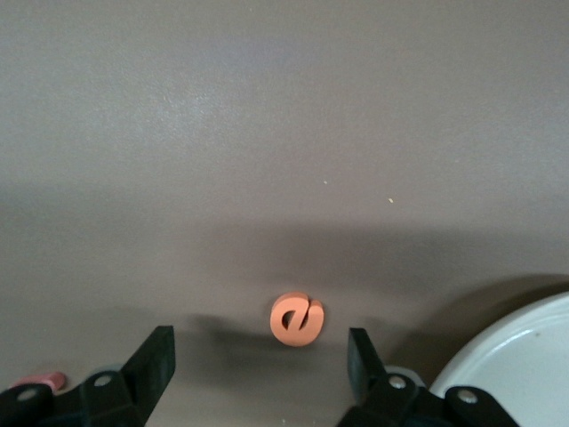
- What distance separates pixel (543, 32) from the camera?
Options: 0.16m | 0.31m | 0.09m
- 0.16m
- i need the depth for pixel (44, 229)
Options: 0.17m | 0.38m
- 0.17m
- depth of pixel (301, 213)
Options: 0.08m | 0.17m
- 0.17m
- Tell me the distance between pixel (231, 222) and pixel (543, 32).
Options: 0.17m | 0.33m
- 0.17m
- What's the camera depth reading for pixel (231, 222)?
Options: 0.17m | 0.12m | 0.08m
- 0.17m
- What's the camera depth reading for pixel (299, 45)?
Options: 0.04m | 0.08m | 0.16m
- 0.16m
- Camera-to-pixel (485, 382) range?
Options: 0.17m | 0.31m
- 0.17m
